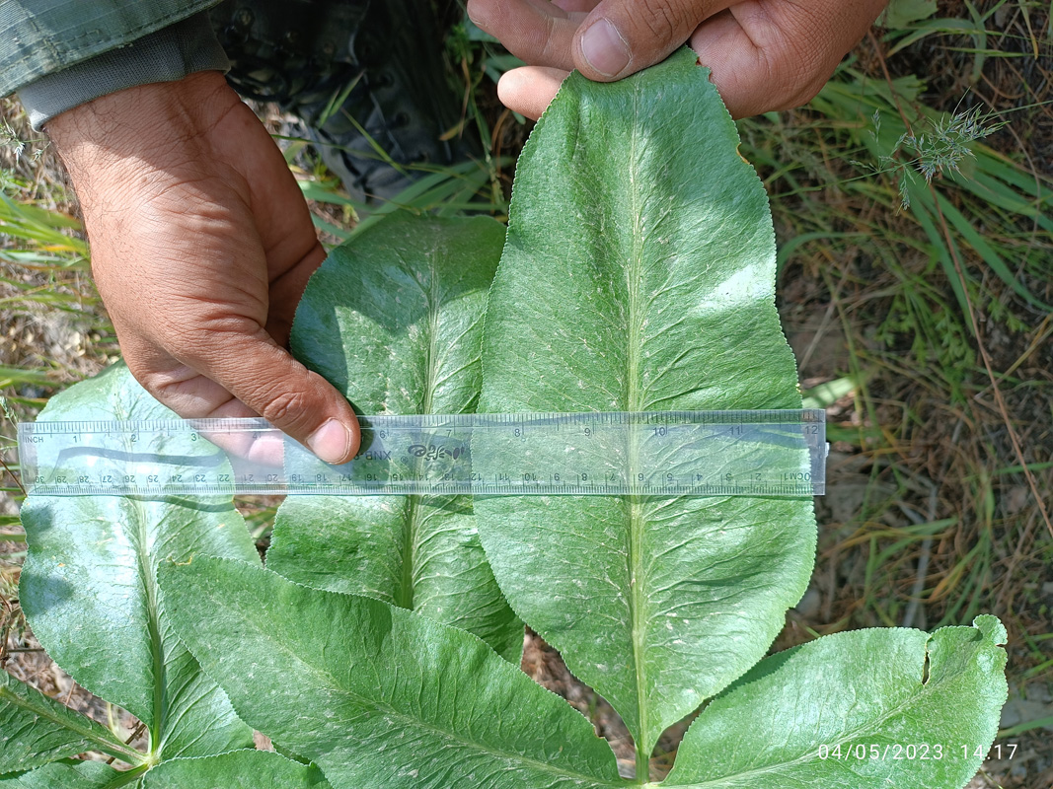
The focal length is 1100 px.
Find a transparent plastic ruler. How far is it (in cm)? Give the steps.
Location: (435, 454)
Opposite edges: (25, 460), (827, 447)
Size in pixels = sqrt((827 - 25)**2 + (460 - 447)**2) = 802 px
Actual size ~ 30.8 cm
Depth = focal length * actual size / size in pixels = 1100 * 30.8 / 802 = 42.2 cm
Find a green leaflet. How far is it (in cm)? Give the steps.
Location: (644, 339)
Opposite edges: (629, 81), (649, 750)
Size in pixels = sqrt((649 - 629)**2 + (750 - 81)**2) = 669 px
Actual size ~ 23.6 cm
Depth = focal length * actual size / size in pixels = 1100 * 23.6 / 669 = 38.8 cm
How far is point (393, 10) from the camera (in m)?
0.546
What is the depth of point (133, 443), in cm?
46.0
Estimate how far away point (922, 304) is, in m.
0.546
